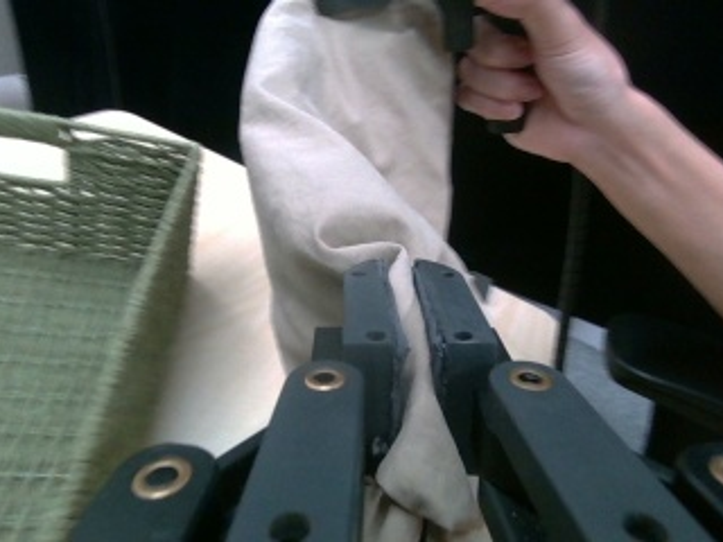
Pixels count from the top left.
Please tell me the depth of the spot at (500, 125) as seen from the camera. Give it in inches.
11.9 inches.
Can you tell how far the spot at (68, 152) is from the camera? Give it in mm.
340 millimetres.
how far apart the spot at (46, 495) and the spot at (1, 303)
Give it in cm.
15.9 centimetres.
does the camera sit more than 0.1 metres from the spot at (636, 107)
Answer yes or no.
Yes.
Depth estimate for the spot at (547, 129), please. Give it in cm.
29.9 centimetres.
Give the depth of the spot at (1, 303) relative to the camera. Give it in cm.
34.4 centimetres.
